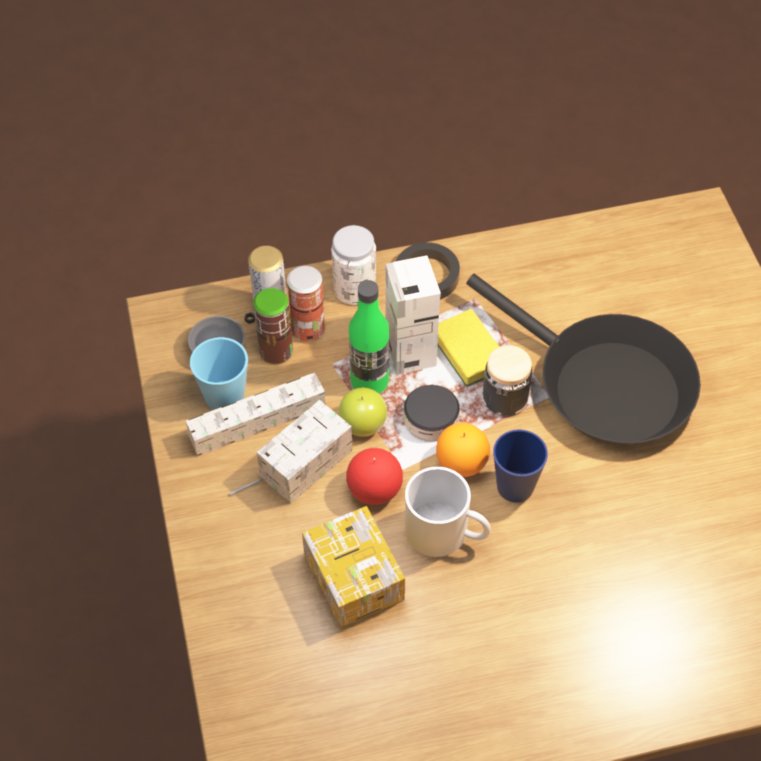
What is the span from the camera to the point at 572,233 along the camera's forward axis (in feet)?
7.720

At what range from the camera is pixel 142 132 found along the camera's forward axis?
3.663m

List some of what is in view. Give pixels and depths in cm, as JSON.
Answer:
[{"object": "can", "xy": [430, 411], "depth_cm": 210.8}, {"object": "jar", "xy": [507, 380], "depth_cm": 206.7}]

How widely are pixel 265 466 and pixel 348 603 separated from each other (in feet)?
0.845

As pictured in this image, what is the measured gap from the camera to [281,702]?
74.22 inches

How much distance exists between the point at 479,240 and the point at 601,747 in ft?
2.895

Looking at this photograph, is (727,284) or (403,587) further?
(727,284)

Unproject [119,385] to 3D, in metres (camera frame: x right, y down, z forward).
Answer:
(-0.599, 0.011, 3.207)

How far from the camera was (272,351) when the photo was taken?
2170 millimetres

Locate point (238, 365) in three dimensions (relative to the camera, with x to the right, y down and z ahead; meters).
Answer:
(-0.217, -0.023, 2.140)

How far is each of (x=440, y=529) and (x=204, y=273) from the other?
1608mm

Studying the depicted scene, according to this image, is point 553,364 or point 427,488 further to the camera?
point 553,364

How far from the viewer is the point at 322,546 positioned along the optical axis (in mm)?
1944

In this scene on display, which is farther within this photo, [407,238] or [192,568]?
[407,238]

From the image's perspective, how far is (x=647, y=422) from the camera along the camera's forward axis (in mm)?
2133

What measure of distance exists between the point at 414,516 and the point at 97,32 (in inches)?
94.76

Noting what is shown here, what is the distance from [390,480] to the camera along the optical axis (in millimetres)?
2007

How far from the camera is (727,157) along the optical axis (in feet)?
11.821
